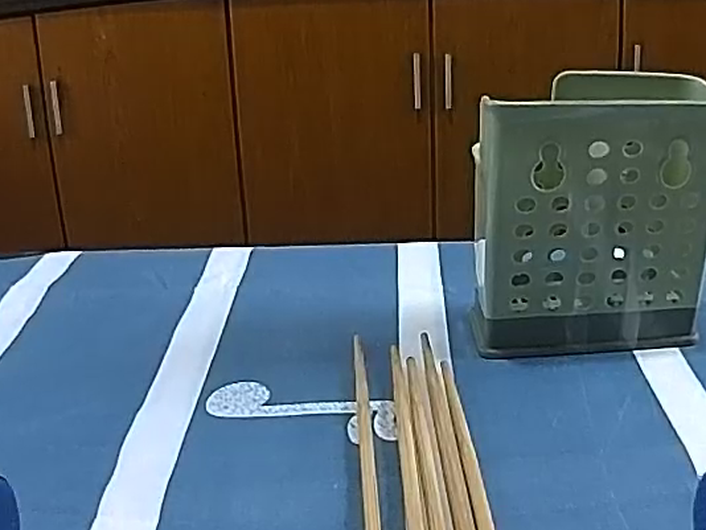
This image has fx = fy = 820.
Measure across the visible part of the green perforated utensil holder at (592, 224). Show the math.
True span ≈ 15.9 cm
Opposite edges: (602, 350), (607, 70)
Apparent span = √((607 − 602)² + (350 − 70)²) = 280 px
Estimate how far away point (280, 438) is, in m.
0.384
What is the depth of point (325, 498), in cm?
34.1
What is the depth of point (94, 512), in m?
0.331
